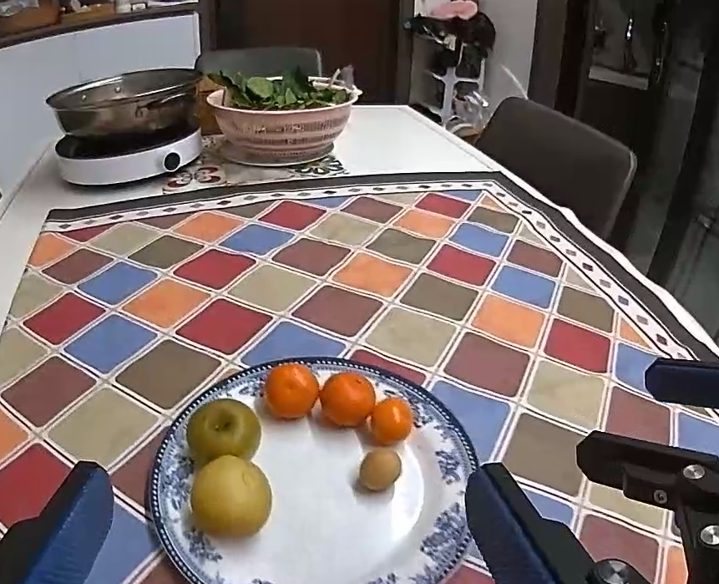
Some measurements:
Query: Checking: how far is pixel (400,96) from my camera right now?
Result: 2.351 m
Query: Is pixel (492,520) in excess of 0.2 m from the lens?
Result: no
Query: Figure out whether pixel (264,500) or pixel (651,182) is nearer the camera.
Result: pixel (264,500)
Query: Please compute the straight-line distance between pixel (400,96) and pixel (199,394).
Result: 2.255 m
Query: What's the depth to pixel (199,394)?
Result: 0.365 m
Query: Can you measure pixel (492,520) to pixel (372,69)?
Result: 2.583 m
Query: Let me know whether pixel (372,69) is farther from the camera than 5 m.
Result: no
